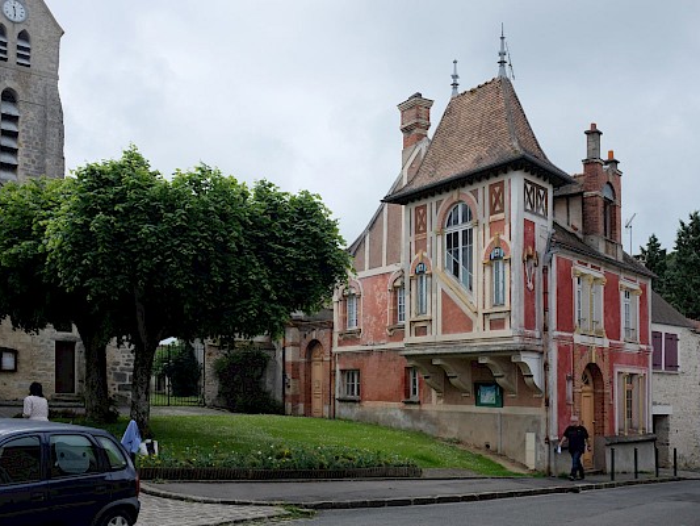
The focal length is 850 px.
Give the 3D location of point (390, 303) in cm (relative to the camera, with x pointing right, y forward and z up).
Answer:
(144, 2998, -141)

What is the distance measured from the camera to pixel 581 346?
25.8 m

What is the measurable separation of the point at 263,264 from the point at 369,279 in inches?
439

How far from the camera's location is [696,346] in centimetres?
3407

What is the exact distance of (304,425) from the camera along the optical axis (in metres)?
27.6

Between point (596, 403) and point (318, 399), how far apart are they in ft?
37.5

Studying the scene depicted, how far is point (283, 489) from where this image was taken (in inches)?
634

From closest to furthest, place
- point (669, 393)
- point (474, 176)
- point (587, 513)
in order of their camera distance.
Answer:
point (587, 513)
point (474, 176)
point (669, 393)

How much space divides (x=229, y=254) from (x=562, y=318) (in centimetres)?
1062

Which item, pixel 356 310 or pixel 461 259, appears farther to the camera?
pixel 356 310

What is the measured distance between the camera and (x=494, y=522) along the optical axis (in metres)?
13.6

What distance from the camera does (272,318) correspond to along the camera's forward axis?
2026 centimetres

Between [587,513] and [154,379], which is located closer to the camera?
[587,513]

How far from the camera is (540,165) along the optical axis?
2393cm

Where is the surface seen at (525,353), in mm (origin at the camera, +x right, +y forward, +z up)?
(4864, 23407, -2486)

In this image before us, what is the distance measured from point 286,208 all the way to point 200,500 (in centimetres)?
916

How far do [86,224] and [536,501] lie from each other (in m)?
11.4

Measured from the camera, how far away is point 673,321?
32.9m

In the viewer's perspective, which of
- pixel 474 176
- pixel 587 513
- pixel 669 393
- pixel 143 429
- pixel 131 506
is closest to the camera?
pixel 131 506

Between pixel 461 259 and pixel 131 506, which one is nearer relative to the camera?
pixel 131 506

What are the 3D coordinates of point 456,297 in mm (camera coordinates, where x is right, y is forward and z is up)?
(3152, 25117, -1031)

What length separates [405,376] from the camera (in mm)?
29103

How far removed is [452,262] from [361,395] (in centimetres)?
777
